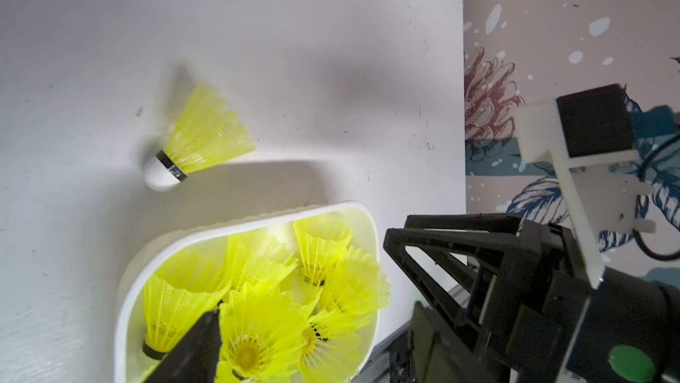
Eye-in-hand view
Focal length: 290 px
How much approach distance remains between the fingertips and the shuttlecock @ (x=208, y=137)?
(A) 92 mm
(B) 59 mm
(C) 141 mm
C
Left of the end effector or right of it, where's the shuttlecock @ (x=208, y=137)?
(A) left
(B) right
A
